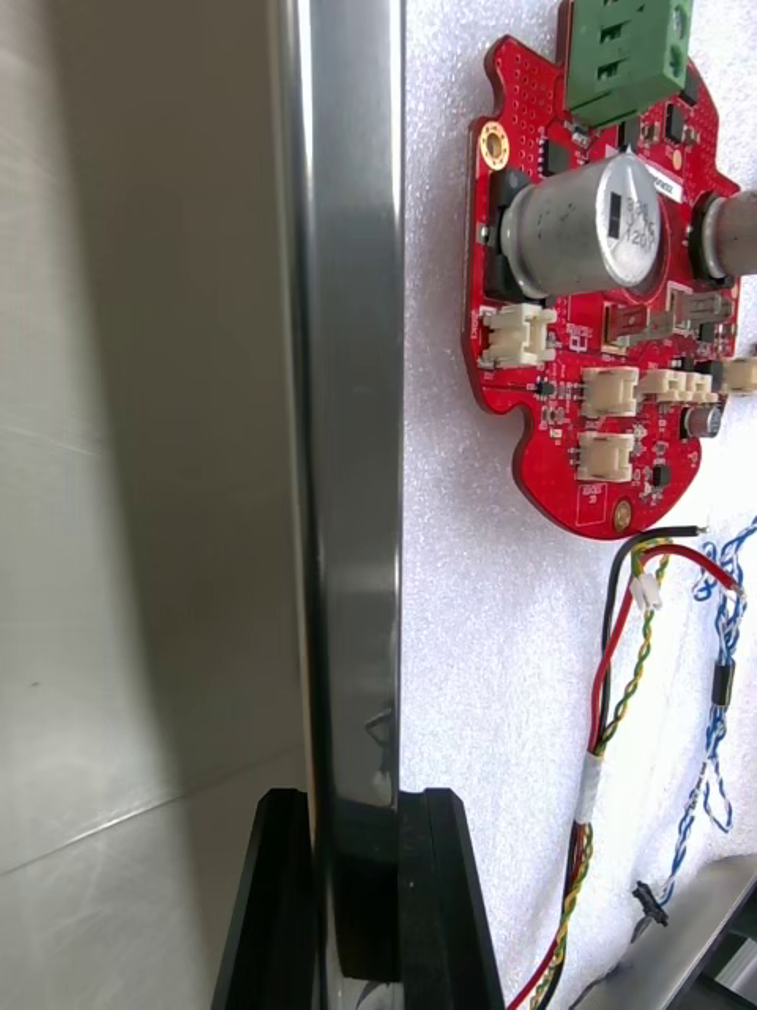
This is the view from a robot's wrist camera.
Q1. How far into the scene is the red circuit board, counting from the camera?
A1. Around 5.4 inches.

